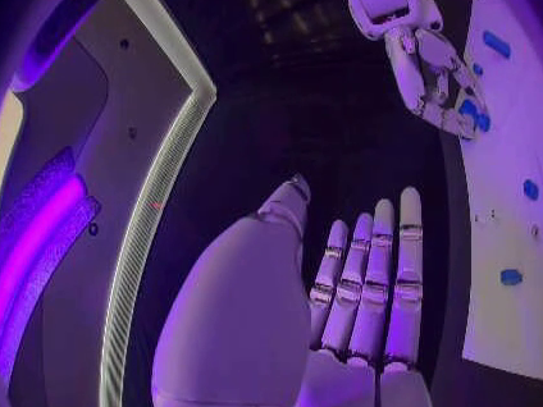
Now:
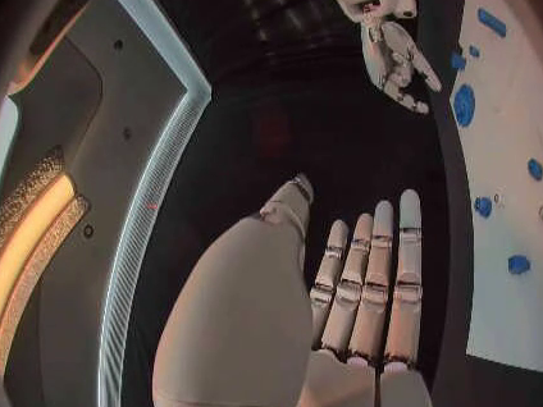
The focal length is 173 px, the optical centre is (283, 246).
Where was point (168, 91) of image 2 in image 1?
[173, 91]
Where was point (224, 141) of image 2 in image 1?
[229, 142]
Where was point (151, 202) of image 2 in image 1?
[156, 202]
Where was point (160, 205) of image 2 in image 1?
[165, 204]
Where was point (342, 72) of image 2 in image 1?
[346, 76]
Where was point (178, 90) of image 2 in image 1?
[183, 90]
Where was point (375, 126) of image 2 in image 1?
[379, 130]
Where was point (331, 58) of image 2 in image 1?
[335, 61]
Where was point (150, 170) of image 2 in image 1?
[155, 170]
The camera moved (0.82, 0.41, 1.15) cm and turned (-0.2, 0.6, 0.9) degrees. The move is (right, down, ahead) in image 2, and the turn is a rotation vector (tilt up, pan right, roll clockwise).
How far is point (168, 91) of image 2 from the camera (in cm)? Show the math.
Same point in image 1: (173, 91)
Lens distortion: too large to triangulate
Depth by eye ~ 112.2 cm
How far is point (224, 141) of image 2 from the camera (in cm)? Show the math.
Same point in image 1: (229, 142)
Lens distortion: too large to triangulate
Depth by eye ~ 103.1 cm
